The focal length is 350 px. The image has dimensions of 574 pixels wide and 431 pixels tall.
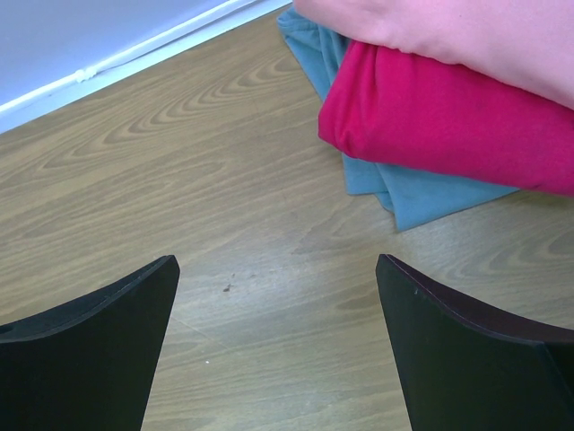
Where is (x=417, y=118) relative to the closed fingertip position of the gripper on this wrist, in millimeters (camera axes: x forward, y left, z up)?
(82, -90, 84)

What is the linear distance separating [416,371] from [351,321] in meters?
0.213

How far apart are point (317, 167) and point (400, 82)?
0.119m

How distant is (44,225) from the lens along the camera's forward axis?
416mm

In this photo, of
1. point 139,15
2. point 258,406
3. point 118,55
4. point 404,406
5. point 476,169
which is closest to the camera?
point 476,169

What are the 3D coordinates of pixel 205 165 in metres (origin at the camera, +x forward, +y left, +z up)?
(0.366, 0.087, 0.054)

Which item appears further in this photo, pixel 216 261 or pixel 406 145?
pixel 216 261

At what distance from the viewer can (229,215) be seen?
0.353 meters

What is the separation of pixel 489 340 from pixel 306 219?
0.268 meters

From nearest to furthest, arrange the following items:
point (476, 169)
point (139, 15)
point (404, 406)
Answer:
1. point (476, 169)
2. point (404, 406)
3. point (139, 15)

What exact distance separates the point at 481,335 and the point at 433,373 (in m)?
0.029

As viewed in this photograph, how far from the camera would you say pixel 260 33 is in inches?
14.29

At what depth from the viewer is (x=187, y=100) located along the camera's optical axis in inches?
14.93

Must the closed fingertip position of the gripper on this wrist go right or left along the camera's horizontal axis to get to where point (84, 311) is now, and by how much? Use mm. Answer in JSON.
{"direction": "left", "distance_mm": 46}

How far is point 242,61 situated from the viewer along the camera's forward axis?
366 mm

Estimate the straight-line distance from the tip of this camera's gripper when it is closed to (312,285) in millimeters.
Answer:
183

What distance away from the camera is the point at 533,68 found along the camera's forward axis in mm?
197

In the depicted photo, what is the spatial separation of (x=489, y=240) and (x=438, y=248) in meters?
0.041

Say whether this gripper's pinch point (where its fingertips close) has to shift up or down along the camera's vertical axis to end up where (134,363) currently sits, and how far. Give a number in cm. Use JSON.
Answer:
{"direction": "down", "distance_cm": 2.6}

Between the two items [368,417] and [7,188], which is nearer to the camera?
[368,417]

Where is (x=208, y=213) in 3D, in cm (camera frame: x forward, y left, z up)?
(36.0, 8.3, 0.4)

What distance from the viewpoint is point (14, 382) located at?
0.207 feet

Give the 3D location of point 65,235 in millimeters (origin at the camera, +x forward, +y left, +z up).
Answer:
(406, 262, -21)

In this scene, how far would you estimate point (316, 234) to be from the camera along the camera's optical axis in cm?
32.8

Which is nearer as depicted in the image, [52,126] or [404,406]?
[404,406]

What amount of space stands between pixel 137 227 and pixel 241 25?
9.79 inches

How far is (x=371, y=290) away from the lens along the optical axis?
311 mm
